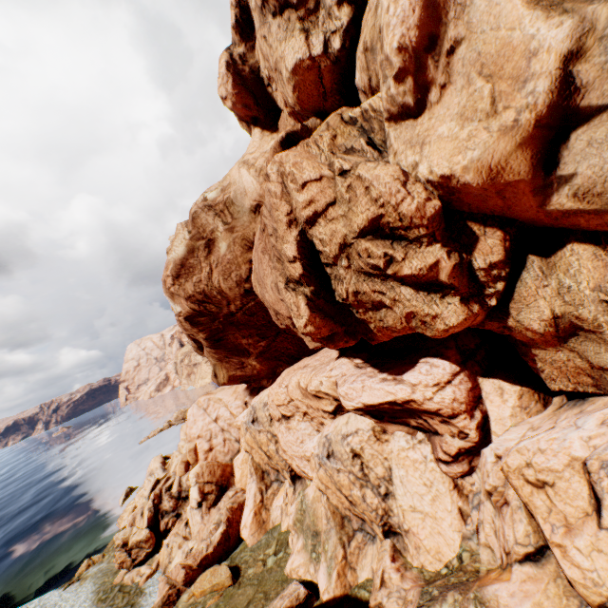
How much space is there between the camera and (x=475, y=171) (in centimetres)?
677

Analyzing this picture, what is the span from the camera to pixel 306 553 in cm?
1870

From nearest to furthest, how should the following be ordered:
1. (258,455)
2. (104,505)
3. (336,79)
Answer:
(336,79) → (258,455) → (104,505)

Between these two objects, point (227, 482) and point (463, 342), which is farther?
point (227, 482)

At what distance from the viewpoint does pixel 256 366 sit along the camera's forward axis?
2559 cm

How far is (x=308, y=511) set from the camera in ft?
63.8

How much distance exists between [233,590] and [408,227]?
25.1 metres

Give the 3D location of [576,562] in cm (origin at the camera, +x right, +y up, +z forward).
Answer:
(592, -563, 661)

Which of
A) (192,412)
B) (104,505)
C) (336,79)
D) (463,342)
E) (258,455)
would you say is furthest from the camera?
(104,505)

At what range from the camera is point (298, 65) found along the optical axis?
459 inches

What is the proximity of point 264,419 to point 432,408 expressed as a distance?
16756 mm

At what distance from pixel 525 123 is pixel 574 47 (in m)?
1.18

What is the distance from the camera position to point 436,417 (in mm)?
13008

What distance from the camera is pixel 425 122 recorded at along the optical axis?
7.55 metres

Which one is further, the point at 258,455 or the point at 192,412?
the point at 192,412

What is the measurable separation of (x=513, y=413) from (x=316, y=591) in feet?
47.9

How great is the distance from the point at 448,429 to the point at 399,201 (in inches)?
399

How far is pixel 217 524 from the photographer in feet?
81.8

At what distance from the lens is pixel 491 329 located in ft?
35.9

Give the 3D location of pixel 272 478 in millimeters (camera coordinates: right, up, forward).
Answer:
(-2838, -15546, 27109)

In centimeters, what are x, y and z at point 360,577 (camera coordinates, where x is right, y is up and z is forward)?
(297, -1435, 1597)

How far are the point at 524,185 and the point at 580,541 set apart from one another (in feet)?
25.8

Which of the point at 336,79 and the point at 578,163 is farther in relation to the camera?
the point at 336,79
